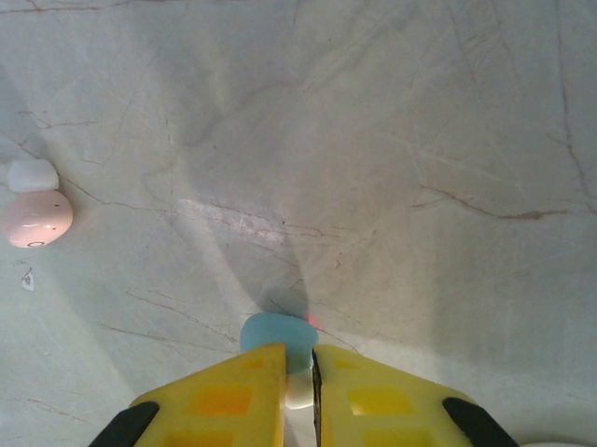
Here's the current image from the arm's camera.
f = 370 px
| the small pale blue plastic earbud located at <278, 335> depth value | 10.3 cm |
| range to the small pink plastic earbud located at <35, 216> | 10.3 cm |
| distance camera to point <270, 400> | 6.3 cm |
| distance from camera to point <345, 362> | 7.8 cm |
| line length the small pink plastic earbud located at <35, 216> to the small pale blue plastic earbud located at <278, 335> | 7.6 cm |
